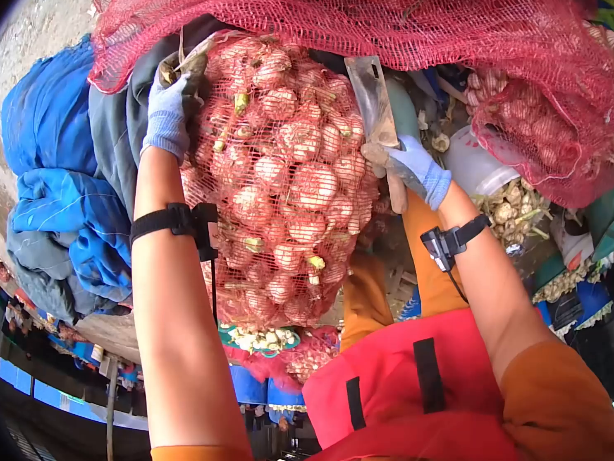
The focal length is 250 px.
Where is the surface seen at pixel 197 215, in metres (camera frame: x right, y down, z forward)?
(-0.132, -0.018, 0.284)

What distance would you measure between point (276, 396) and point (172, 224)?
2.704m

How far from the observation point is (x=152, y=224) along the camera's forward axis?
0.707ft

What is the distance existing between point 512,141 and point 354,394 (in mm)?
547

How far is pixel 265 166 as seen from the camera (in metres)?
0.285

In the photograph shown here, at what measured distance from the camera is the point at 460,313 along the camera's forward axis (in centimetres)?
34.3

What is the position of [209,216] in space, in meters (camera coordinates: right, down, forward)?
(-0.120, -0.017, 0.295)

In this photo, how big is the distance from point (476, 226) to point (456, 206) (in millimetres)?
39

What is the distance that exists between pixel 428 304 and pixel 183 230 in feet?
1.375

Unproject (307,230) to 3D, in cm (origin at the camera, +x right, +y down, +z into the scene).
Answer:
(0.0, 0.1, 32.3)

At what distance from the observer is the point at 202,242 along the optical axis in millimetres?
286

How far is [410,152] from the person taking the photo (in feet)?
0.992

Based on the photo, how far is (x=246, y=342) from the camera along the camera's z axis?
4.198ft

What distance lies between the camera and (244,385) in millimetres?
2387

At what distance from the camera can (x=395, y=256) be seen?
101.7 cm

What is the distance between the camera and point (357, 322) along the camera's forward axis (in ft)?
1.952
